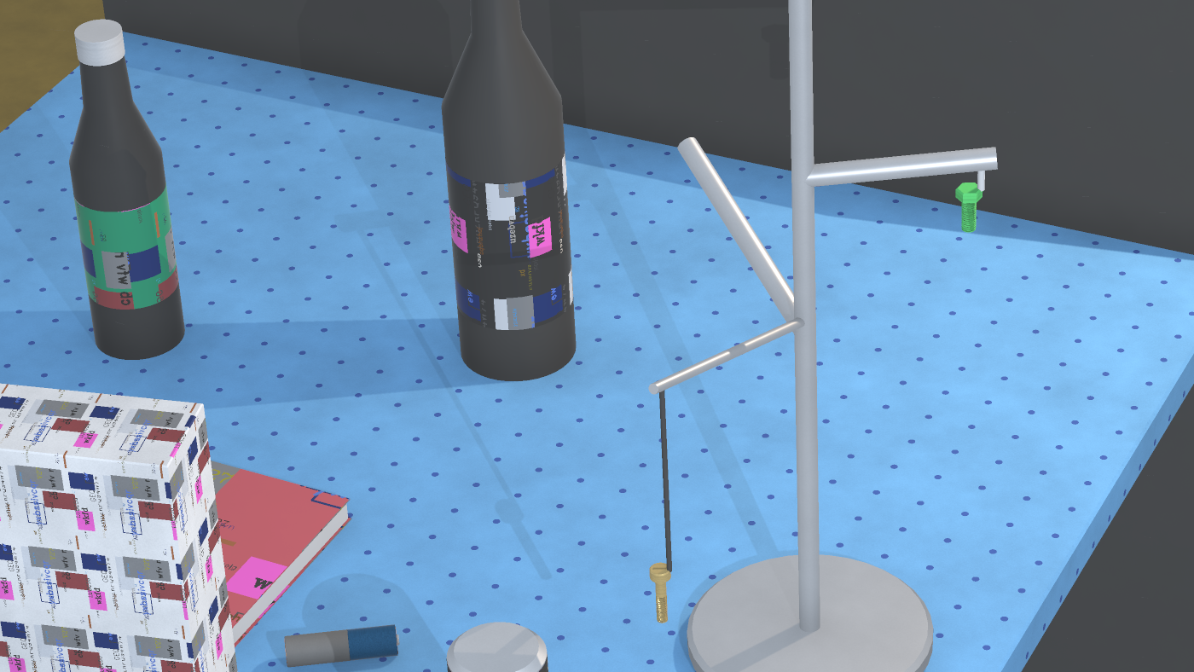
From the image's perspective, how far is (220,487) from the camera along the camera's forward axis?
2.253 metres

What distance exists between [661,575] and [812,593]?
190mm

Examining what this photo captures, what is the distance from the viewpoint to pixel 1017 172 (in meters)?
2.480

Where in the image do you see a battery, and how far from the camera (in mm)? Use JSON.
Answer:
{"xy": [341, 645], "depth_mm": 2118}

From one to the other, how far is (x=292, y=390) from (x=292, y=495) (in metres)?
0.138

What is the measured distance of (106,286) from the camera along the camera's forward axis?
2.374 metres

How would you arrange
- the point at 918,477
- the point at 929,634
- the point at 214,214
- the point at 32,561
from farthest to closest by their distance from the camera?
the point at 214,214, the point at 918,477, the point at 929,634, the point at 32,561

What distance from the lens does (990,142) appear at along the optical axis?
247.6 centimetres

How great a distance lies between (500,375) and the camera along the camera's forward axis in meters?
2.361

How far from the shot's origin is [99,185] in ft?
7.640

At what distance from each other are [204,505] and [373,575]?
33.3 cm

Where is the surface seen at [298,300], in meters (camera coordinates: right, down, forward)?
(-0.201, -0.024, 2.454)

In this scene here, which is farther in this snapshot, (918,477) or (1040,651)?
(1040,651)

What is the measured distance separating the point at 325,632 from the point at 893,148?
2.011 feet

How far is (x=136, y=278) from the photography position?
2.368 meters

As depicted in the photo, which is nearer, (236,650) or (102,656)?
(102,656)

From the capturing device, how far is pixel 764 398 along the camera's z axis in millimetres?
2333

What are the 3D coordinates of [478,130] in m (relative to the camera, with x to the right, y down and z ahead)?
(-0.073, -0.128, 2.261)

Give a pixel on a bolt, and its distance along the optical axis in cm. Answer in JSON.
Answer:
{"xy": [660, 579], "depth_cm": 192.9}
